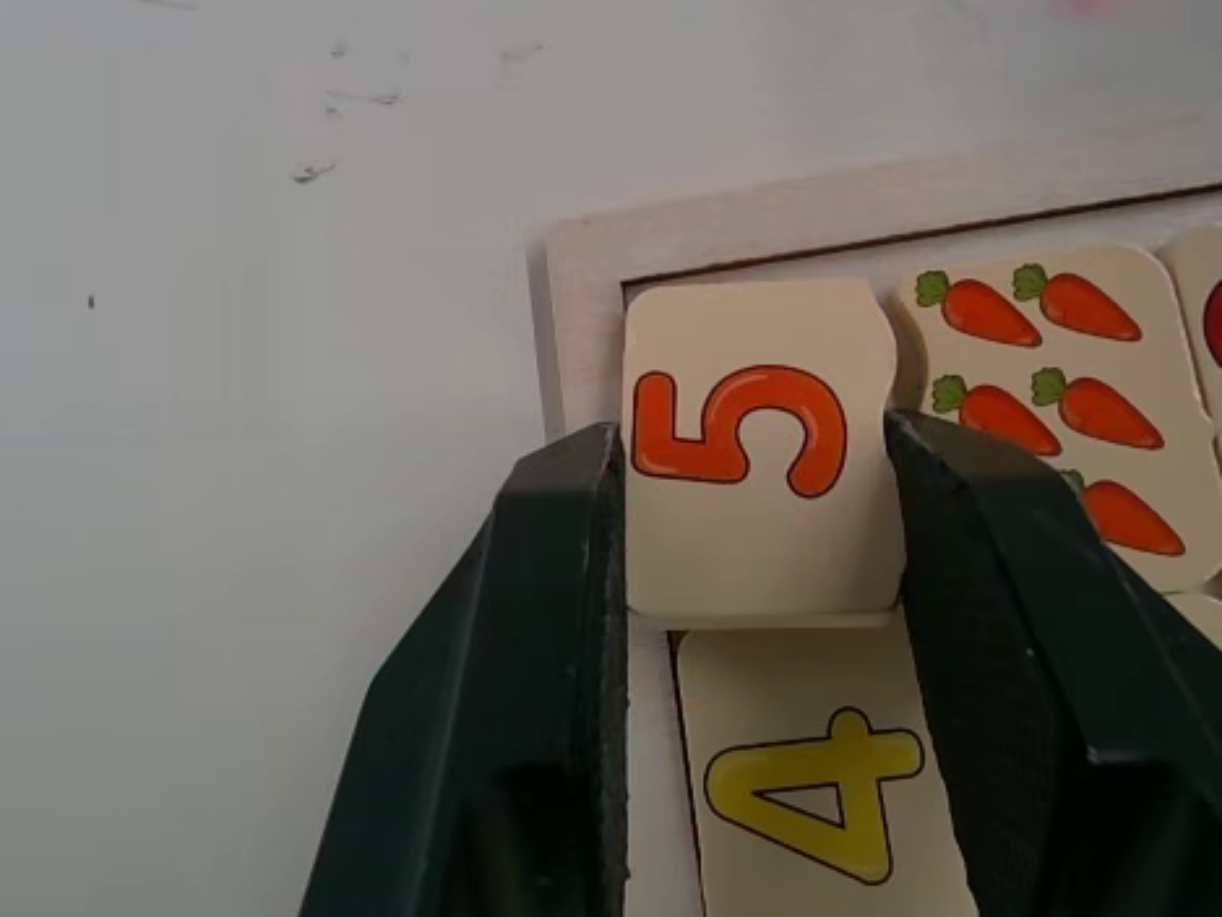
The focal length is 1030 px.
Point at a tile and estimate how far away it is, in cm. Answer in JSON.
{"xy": [759, 485], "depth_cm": 9.9}
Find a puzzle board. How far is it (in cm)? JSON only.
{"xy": [853, 225], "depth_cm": 11.4}
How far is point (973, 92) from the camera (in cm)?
11.7
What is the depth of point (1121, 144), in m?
0.113
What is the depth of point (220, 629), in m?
0.113
